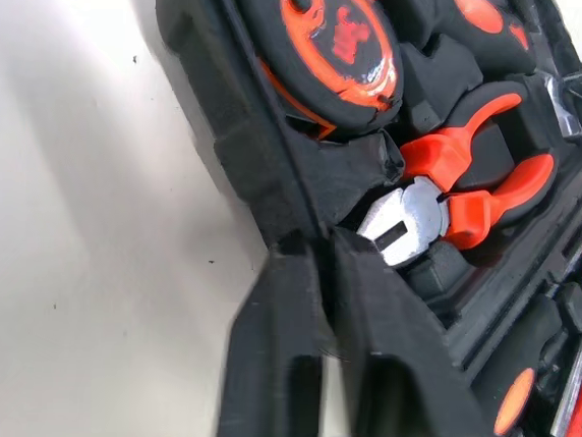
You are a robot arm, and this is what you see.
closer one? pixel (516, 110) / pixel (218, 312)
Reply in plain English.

Pixel (218, 312).

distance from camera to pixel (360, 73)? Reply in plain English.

Roughly 11 cm from the viewpoint.

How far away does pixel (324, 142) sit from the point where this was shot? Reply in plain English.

Looks like 11 cm.

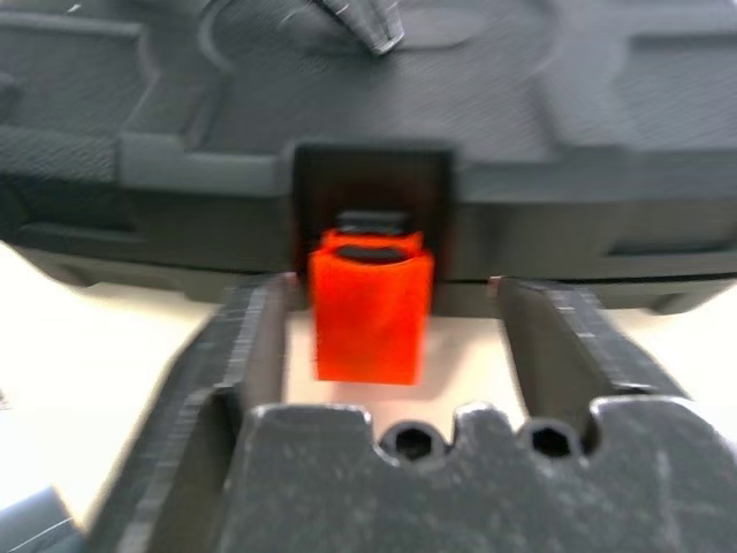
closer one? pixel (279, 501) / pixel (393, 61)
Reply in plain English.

Pixel (279, 501).

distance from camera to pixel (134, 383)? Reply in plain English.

Roughly 14 cm from the viewpoint.

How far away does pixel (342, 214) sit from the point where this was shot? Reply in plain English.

Looks like 11 cm.

